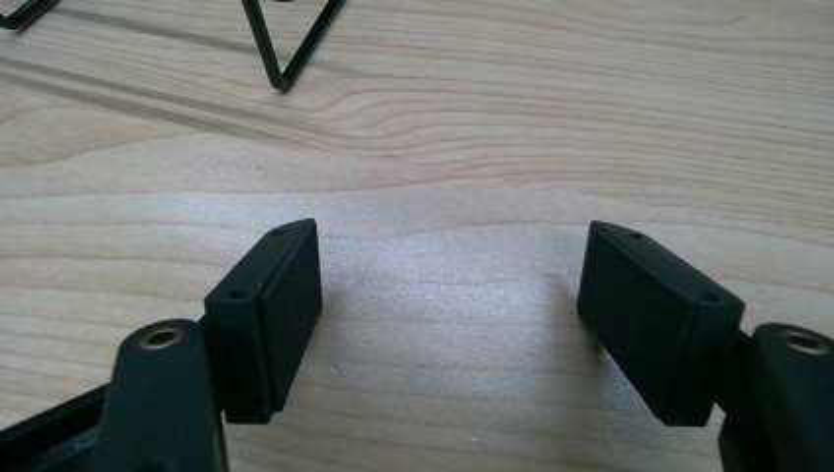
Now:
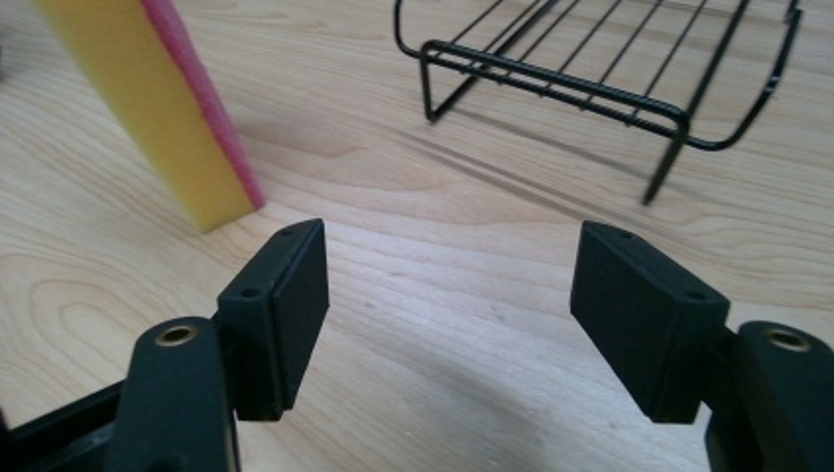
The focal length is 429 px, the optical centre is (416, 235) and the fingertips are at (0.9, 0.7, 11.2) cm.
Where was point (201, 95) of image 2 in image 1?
out of view
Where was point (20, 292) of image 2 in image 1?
out of view
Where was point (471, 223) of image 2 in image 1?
[46, 160]
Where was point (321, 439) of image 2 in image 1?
out of view
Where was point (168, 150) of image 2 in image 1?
out of view
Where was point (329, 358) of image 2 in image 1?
out of view
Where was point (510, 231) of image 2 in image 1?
[100, 160]
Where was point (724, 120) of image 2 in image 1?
out of view
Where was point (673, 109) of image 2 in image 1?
out of view
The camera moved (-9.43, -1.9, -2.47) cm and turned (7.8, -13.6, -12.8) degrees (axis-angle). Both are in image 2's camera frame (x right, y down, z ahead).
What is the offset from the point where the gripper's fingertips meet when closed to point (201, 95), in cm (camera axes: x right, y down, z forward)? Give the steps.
In image 1: out of view, so can't triangulate
Depth by eye ~ 14.5 cm
Right of the camera = (x - centre x) * depth / focal length = (201 - 416) * 14.5 / 429 = -7.3 cm
Down from the camera = (y - centre y) * depth / focal length = (95 - 235) * 14.5 / 429 = -4.7 cm
Offset = (right, down, depth) - fingertips = (-7.3, -4.7, 14.5) - (0.9, 0.7, 11.2) = (-8.2, -5.4, 3.3) cm
Between the fingers? no
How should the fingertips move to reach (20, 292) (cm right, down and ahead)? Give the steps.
In image 1: out of view, so can't triangulate
Depth by eye ~ 17.5 cm
Right of the camera = (x - centre x) * depth / focal length = (20 - 416) * 17.5 / 429 = -16.2 cm
Down from the camera = (y - centre y) * depth / focal length = (292 - 235) * 17.5 / 429 = 2.3 cm
Offset = (right, down, depth) - fingertips = (-16.2, 2.3, 17.5) - (0.9, 0.7, 11.2) = (-17.1, 1.6, 6.3) cm
Between the fingers? no
